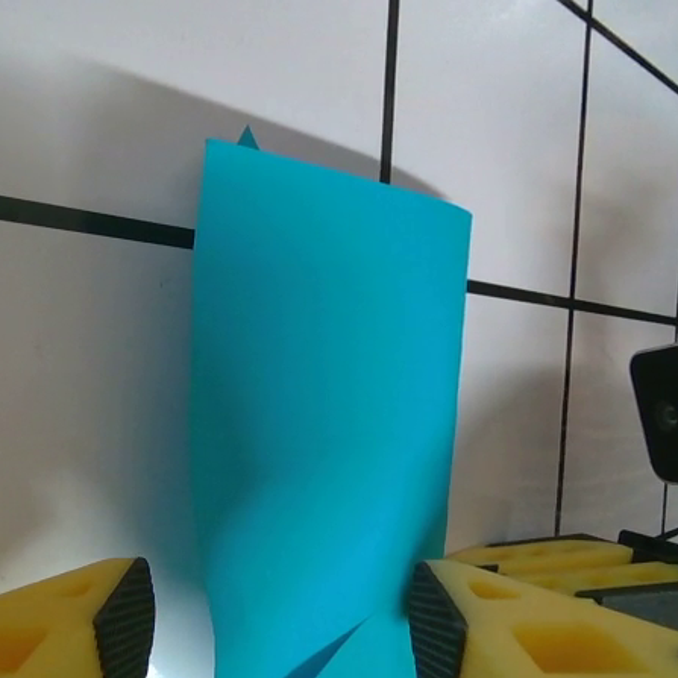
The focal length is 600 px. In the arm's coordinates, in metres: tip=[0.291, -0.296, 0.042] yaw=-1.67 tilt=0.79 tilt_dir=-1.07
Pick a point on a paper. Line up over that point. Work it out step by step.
Paper: at (322, 425)
Going straight down, the gripper lands at: (173, 531)
Gap right in the picture ≈ 0.031 m
Gap up in the picture ≈ 0.019 m
Picture right, in the arm's axes = (cos(yaw), sin(yaw)) = (cos(-1.67), sin(-1.67)) = (-0.099, -0.995)
Picture up, in the arm's axes = (-sin(yaw), cos(yaw)) = (0.995, -0.099)
Move = gap right × picture right + gap up × picture up = 0.031 × (-0.099, -0.995) + 0.019 × (0.995, -0.099) = (0.016, -0.033) m
Target = tip + move = (0.291, -0.296) + (0.016, -0.033) = (0.307, -0.329) m
Length of the move = √(0.016² + (-0.033)²) = 0.037 m
Lined up already (within 0.02 m)? 0.037 ≥ 0.02, so no
